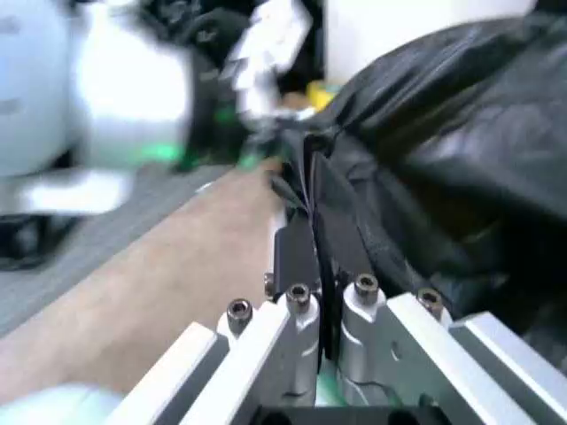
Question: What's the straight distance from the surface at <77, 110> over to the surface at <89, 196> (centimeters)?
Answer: Around 4.2 centimeters.

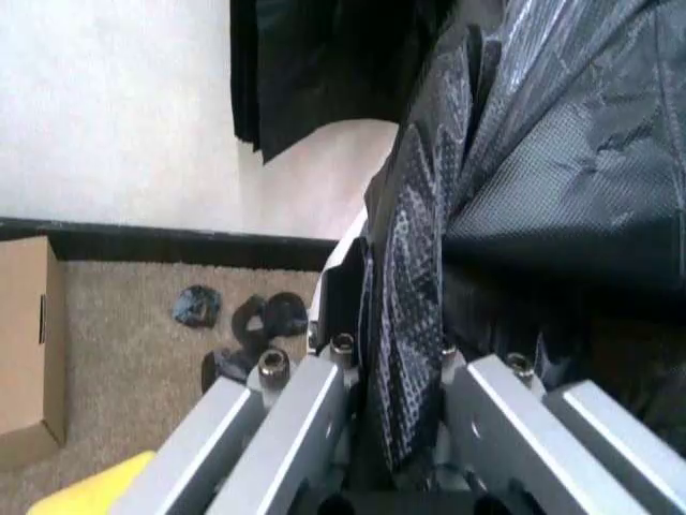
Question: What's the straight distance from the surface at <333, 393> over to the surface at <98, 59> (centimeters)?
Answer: Around 39.8 centimeters.

